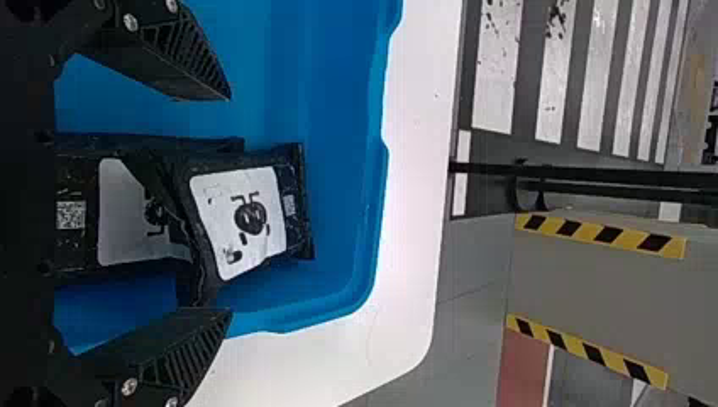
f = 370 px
The distance of the surface at (347, 317) from the surface at (695, 340) is about 2.03 m.
The Euclidean distance from the surface at (107, 250) to the surface at (476, 177) measures 1.86 m.
Of the surface at (510, 331) and the surface at (347, 317), the camera is farther from the surface at (510, 331).
Of the surface at (695, 340) and the surface at (532, 285), the more distant from the viewpoint is the surface at (532, 285).
The camera is separated from the surface at (456, 341) by 1.94 m.
From the lens, the surface at (476, 177) is about 1.90 m away.
The range from the camera to the surface at (107, 250) is 0.19 m.
